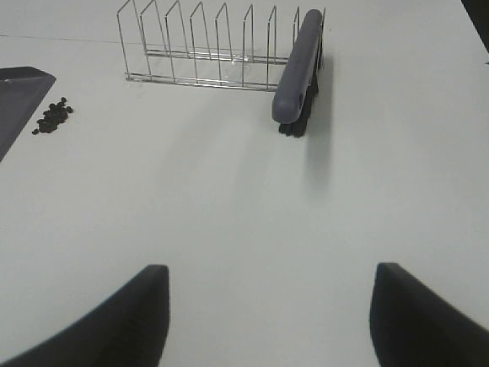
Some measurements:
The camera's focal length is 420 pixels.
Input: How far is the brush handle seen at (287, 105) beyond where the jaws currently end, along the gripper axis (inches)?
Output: 11.3
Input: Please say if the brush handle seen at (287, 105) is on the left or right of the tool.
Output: right
